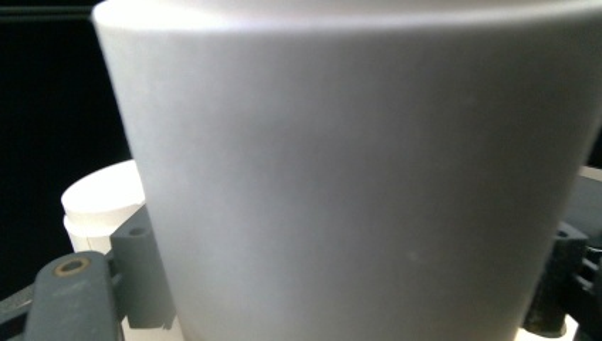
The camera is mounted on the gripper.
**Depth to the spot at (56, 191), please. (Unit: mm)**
Its depth is about 1010 mm.

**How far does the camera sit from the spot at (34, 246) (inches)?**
38.5 in.

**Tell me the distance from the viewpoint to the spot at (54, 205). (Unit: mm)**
About 1012 mm from the camera.

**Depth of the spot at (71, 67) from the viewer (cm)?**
Depth: 99.8 cm.

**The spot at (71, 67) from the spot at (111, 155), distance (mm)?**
Around 321 mm, point to point.

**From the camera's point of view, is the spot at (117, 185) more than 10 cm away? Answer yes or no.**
Yes

